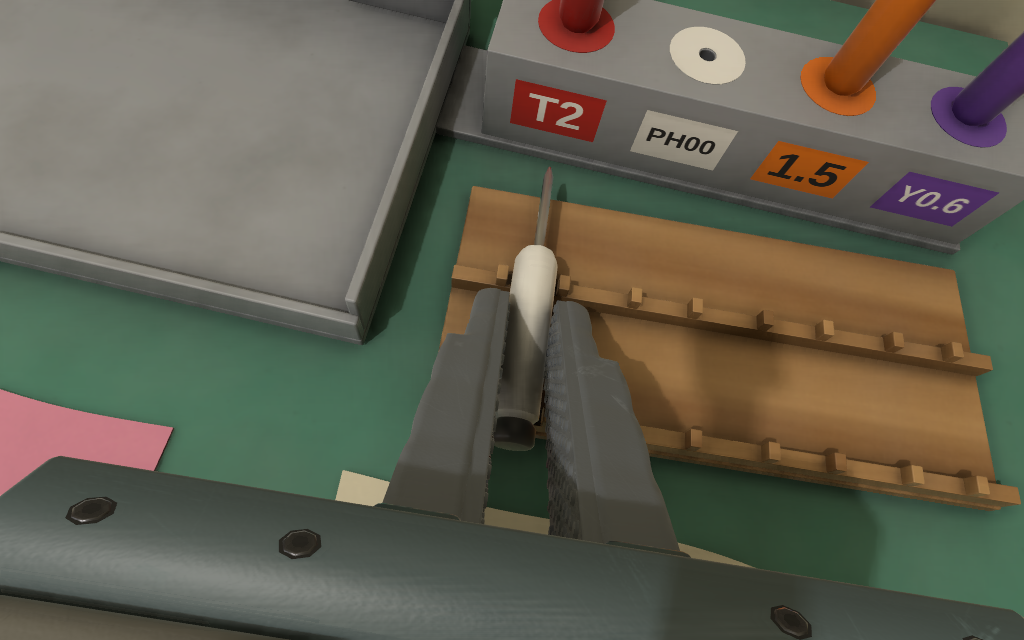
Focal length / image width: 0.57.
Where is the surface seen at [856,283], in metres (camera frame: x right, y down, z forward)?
(0.143, -0.015, 0.247)

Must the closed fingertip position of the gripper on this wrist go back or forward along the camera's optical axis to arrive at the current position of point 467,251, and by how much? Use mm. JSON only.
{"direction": "forward", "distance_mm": 27}

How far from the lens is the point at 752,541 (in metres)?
0.206

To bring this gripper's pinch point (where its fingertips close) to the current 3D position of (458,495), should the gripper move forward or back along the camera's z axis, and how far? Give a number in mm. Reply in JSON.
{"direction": "back", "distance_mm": 111}

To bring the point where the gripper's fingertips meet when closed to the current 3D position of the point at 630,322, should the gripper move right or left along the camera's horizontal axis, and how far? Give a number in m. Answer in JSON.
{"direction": "right", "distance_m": 0.040}

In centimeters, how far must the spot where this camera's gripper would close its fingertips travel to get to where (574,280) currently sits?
3.7

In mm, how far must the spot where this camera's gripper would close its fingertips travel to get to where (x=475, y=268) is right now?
33

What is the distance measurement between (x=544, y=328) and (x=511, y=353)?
15mm

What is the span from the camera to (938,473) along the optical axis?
0.711 feet

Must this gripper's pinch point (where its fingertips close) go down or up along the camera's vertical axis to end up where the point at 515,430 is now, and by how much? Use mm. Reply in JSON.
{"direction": "down", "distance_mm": 32}

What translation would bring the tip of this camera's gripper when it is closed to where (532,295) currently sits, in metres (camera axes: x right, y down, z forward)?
(0.002, -0.011, -0.005)

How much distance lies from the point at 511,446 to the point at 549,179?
105 mm

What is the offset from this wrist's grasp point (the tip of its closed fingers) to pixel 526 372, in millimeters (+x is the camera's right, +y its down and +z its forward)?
(-1, 14, -16)

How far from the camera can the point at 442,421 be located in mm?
118

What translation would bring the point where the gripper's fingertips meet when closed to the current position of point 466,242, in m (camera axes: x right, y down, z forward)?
(-0.024, -0.033, 0.028)

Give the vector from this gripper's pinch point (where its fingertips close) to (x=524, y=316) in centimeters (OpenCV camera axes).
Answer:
(-0.1, -0.4, -0.8)

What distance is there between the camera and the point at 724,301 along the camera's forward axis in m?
0.237

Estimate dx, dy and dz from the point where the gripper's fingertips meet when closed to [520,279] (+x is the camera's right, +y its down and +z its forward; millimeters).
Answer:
(-2, -17, -1)

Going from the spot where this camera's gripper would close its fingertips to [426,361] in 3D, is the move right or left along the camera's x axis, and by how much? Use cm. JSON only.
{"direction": "left", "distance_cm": 3.7}
